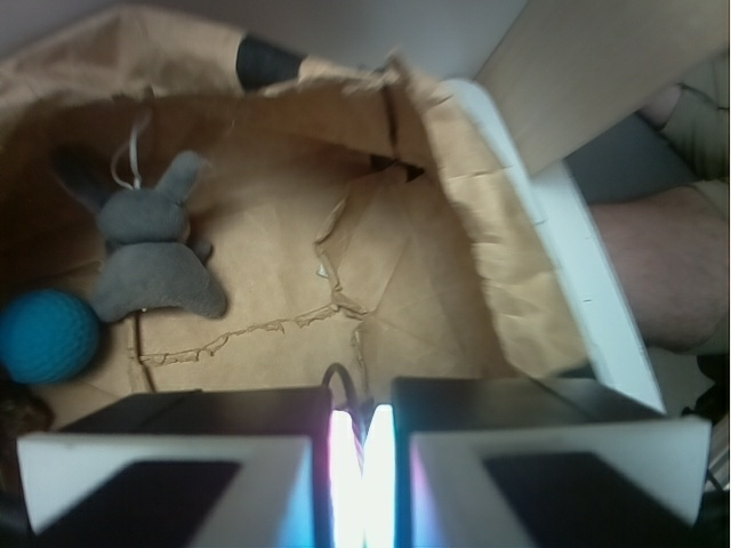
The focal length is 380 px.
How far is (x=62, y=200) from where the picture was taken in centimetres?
16.6

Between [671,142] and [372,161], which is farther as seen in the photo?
[671,142]

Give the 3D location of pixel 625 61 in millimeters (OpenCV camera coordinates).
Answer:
(117, -92, 145)

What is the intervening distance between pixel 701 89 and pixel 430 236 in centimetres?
44.2

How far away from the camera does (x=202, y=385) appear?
18.2 centimetres

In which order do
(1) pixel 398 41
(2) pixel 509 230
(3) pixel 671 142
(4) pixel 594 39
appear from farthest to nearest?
(3) pixel 671 142 → (1) pixel 398 41 → (4) pixel 594 39 → (2) pixel 509 230

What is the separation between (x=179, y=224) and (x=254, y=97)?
7.9cm

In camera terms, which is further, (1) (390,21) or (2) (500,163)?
(1) (390,21)

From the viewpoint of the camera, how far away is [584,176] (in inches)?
14.72

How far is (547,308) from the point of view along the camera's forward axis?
0.10 meters

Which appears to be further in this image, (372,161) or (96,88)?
(372,161)

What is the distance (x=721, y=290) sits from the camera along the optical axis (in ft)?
1.00

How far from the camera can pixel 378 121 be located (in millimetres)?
120

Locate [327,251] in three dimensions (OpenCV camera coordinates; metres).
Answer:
(-0.011, -0.015, 0.201)

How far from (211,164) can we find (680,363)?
476 millimetres

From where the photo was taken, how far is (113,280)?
15.6cm

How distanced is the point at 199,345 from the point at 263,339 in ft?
0.10

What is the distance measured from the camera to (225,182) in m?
0.20

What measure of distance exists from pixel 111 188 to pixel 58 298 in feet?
0.17

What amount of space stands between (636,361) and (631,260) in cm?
11.6

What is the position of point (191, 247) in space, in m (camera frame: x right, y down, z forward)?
(-0.077, -0.016, 0.183)

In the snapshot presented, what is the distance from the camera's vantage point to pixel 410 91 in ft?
0.31

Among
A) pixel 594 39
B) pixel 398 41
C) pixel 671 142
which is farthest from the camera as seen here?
pixel 671 142
